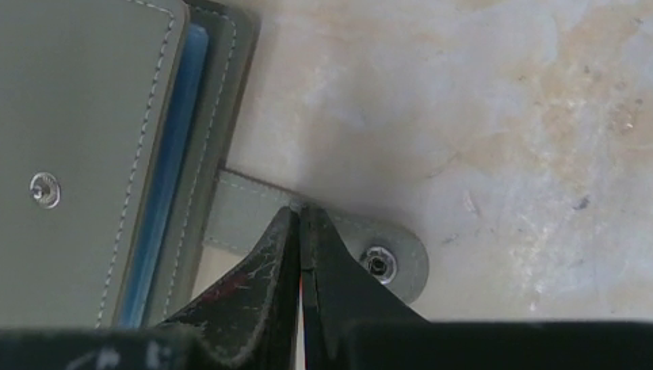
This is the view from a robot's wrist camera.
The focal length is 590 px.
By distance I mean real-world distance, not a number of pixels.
Please compute the straight-line distance between the spot at pixel (258,324) and the spot at pixel (178,25).
2.9 inches

Is it the spot at pixel (111,126) or the spot at pixel (271,159) that's closer to the camera?
the spot at pixel (111,126)

Tell me if the spot at pixel (178,25) is nearer to the camera than 9.1 inches. Answer yes or no.
yes

In the actual world, the spot at pixel (111,126) is how far from the spot at pixel (31,122)?
0.9 inches

which is nearer, the spot at pixel (258,324) or the spot at pixel (516,155)
the spot at pixel (258,324)

How far back from the lens is the spot at pixel (109,114)?
5.2 inches

Range to the spot at pixel (31,122)?
5.4 inches

how far away is the spot at pixel (516,155) from the spot at pixel (109,114)
3.8 inches

